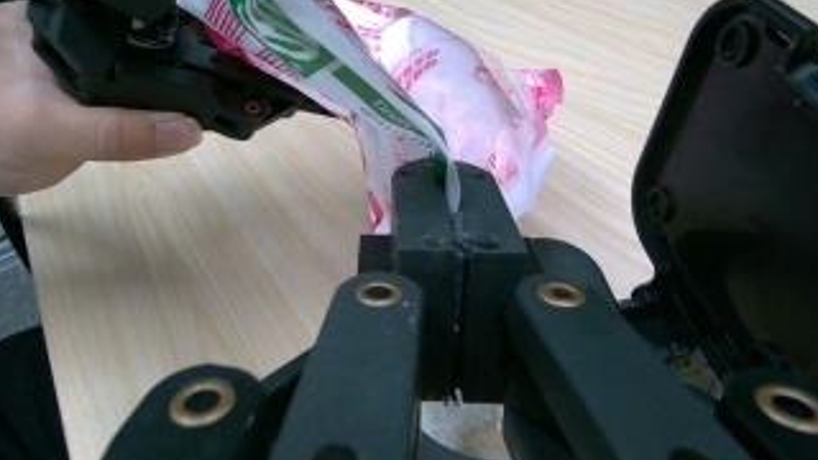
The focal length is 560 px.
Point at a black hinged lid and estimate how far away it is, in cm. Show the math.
Location: (783, 182)
Edges: (783, 3), (783, 359)
Size in pixels = 359 - 3 = 356 px
Physical size: about 7.0 cm
Distance = focal length * physical size / size in pixels = 560 * 7.0 / 356 = 11.0 cm
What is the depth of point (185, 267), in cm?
29.7
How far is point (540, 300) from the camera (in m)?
0.071
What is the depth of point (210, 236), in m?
0.312
